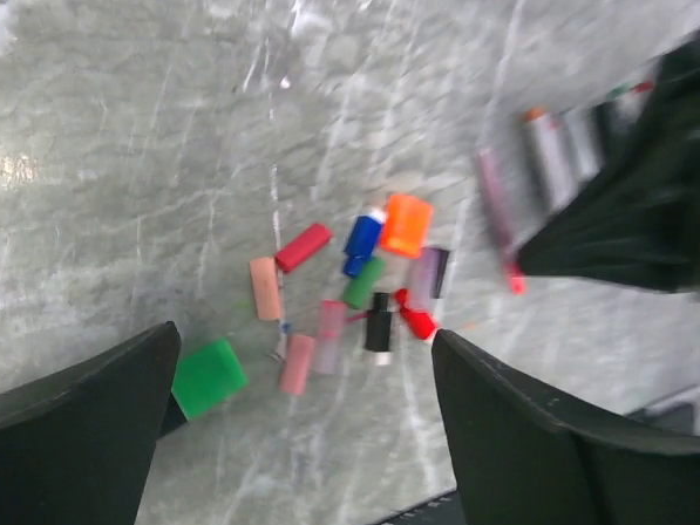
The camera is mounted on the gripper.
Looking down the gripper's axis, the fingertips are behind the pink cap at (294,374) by 3.2 centimetres.
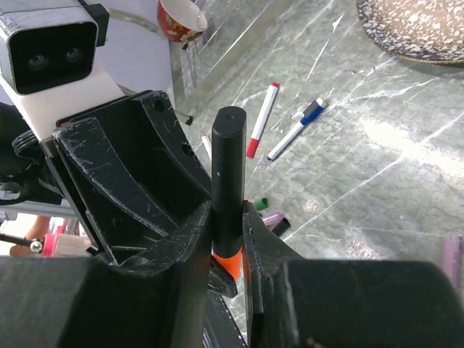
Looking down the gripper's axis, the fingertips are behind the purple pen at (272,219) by 11.2 centimetres.
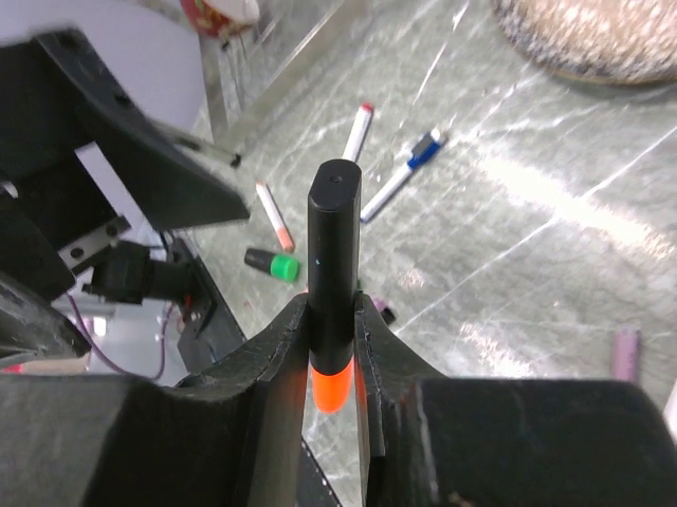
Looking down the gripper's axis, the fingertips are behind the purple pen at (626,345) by 3.0 centimetres.
